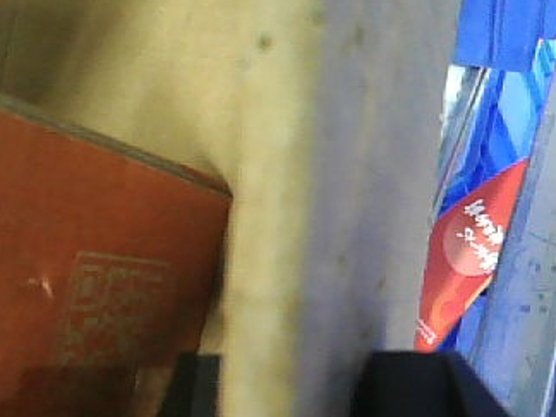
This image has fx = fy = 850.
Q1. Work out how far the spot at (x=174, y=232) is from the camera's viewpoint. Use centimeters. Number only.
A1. 20.5

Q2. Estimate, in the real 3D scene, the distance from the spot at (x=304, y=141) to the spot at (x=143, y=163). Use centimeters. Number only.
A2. 11.4

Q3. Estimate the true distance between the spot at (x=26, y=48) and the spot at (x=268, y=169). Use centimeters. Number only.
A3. 23.8

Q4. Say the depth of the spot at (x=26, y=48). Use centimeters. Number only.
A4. 29.2

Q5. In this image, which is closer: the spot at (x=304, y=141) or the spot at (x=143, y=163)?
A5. spot at (x=304, y=141)

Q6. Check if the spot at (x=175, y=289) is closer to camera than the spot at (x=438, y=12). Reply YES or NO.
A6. NO

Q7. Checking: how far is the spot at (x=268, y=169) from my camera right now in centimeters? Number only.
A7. 7.5

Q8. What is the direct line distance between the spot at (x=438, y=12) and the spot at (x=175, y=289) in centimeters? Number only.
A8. 9.9

